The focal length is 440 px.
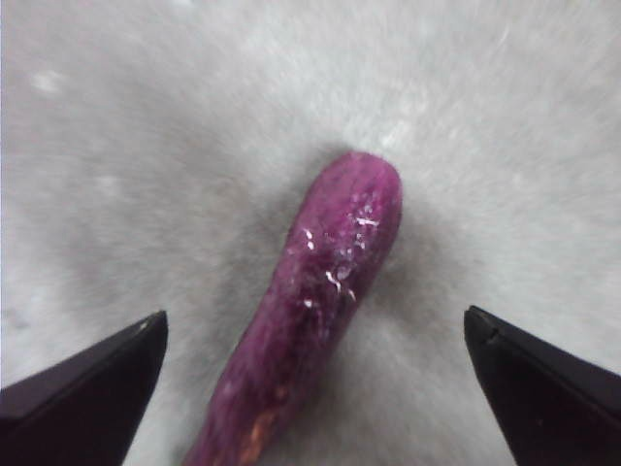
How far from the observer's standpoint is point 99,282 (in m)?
0.23

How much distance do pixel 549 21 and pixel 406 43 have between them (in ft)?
0.22

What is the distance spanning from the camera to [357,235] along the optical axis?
0.17m

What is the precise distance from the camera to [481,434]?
185 millimetres

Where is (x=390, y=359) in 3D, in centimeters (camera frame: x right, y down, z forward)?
(3.2, 5.6, 19.6)

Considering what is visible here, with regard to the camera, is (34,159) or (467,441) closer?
(467,441)

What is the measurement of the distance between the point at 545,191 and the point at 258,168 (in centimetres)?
13.5

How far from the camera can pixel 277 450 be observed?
0.20 meters

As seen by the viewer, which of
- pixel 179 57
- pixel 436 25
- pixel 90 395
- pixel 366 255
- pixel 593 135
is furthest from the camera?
pixel 179 57

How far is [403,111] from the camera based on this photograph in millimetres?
215

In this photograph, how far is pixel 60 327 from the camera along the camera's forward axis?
227 millimetres

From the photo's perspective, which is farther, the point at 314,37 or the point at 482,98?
the point at 314,37

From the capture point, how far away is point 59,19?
0.26 m

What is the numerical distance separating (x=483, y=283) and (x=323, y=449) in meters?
0.10

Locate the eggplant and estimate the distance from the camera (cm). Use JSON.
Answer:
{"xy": [325, 302], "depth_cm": 17.0}

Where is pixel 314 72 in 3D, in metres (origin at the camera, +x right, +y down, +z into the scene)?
(-0.002, -0.083, 0.227)

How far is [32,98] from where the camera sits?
0.26 m

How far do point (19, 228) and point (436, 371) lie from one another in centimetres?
22.8
